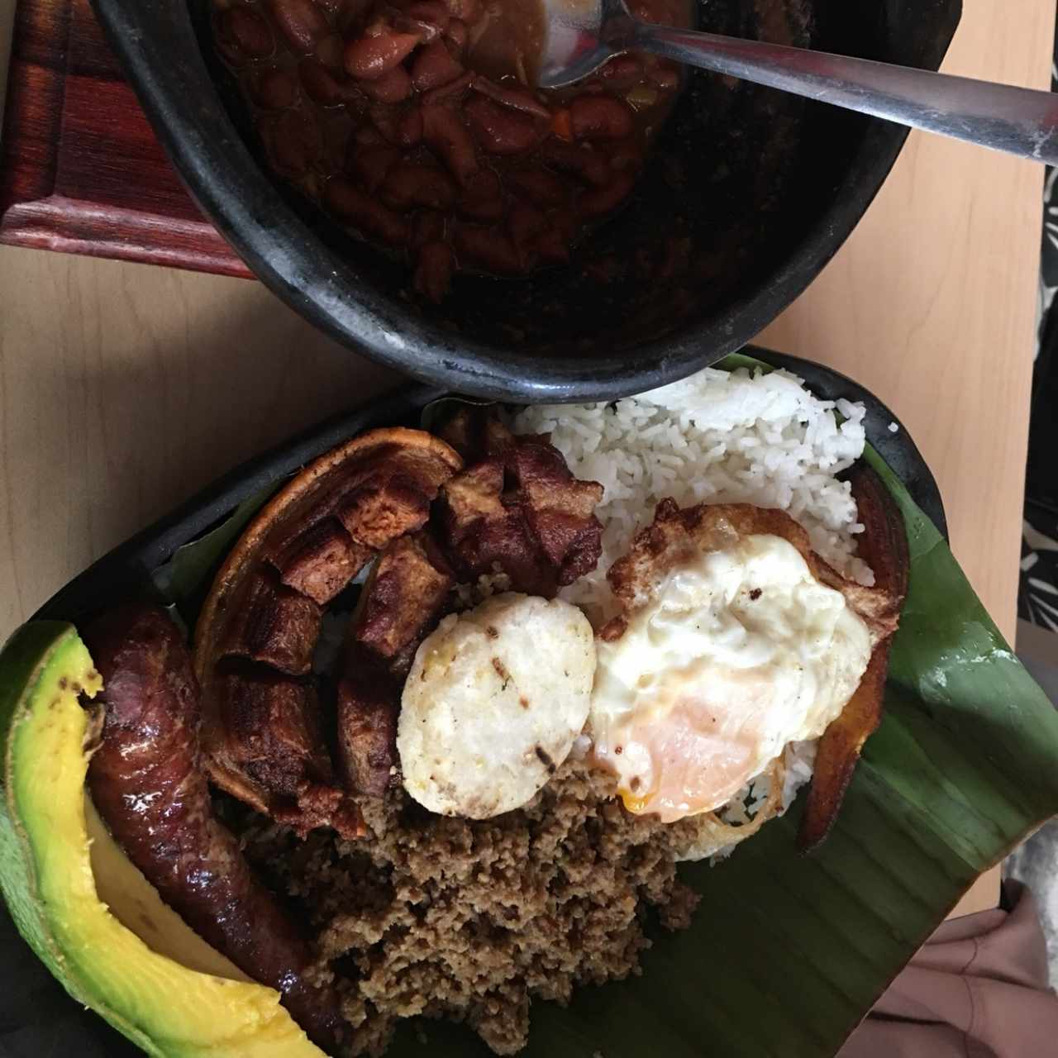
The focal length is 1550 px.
[request] Please report the distance between the lens and the grilled chorizo sausage @ 183,812.
1) 84 millimetres 2) 400 millimetres 3) 39 millimetres 4) 184 millimetres
[reply] 2
[request] So how far away from us is pixel 818,126 in this picture?
1) 216 millimetres 2) 389 millimetres
[reply] 2
[request] For this image, determine the depth of the ground beef @ 478,905.
1) 447 millimetres 2) 864 millimetres
[reply] 1
[request] In this image, which is closer: pixel 141,693 or the white rice @ 715,465?
1) pixel 141,693 2) the white rice @ 715,465
[reply] 1
[request] Between the fried pork belly @ 287,619 and pixel 815,755, which is further from where the shot was taken?
1) the fried pork belly @ 287,619 2) pixel 815,755
[reply] 2
[request] What distance separates the fried egg @ 718,669 from the camera?
1) 1059 millimetres 2) 695 millimetres 3) 456 millimetres
[reply] 3
